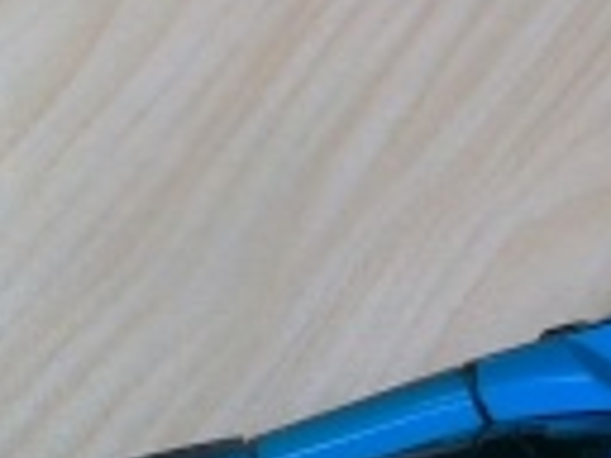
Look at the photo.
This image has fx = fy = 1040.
camera-to-pixel (584, 446) distance ... 9.7 cm
camera depth of pixel (484, 193) ... 16.0 cm
range to pixel (427, 69) ... 18.0 cm
pixel (7, 283) depth estimate ... 15.3 cm
pixel (484, 193) distance from pixel (231, 135) ... 4.2 cm
depth order pixel (231, 135) vs pixel (7, 374) - farther ... Pixel (231, 135)
lens-to-pixel (31, 59) distance ... 18.6 cm
